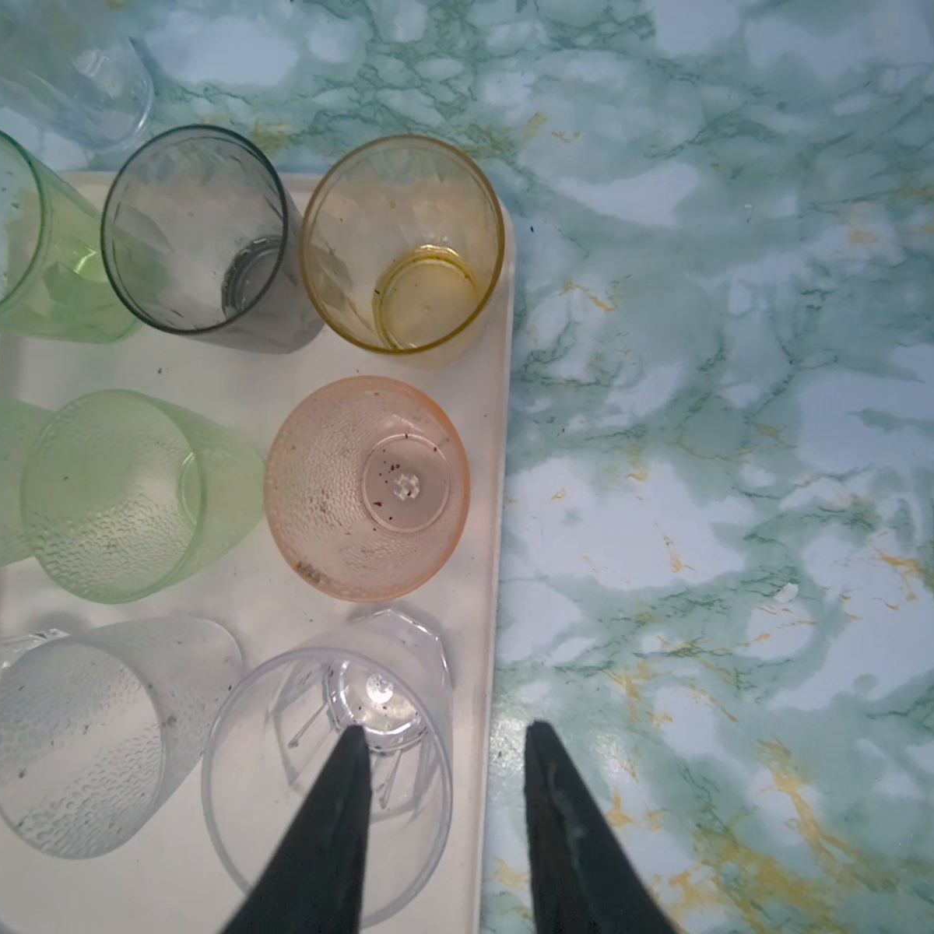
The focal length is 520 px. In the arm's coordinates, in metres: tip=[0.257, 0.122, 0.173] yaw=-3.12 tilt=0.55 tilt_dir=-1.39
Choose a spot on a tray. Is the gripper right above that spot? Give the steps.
Tray: pixel (161, 883)
Going straight down, the gripper lands at: (468, 590)
Offset right in the picture ≈ -0.158 m
Offset up in the picture ≈ -0.141 m
Picture right, in the arm's axes = (cos(yaw), sin(yaw)) = (cos(-3.12), sin(-3.12)) = (-1.000, -0.022)
Picture up, in the arm's axes = (-sin(yaw), cos(yaw)) = (0.022, -1.000)
Move = offset right × picture right + offset up × picture up = -0.158 × (-1.000, -0.022) + (-0.141) × (0.022, -1.000) = (0.155, 0.144) m
Target = tip + move = (0.257, 0.122) + (0.155, 0.144) = (0.412, 0.266) m
Distance to move = √(0.155² + 0.144²) = 0.212 m
Lined up (within 0.02 m)? 0.212 ≥ 0.02, so no
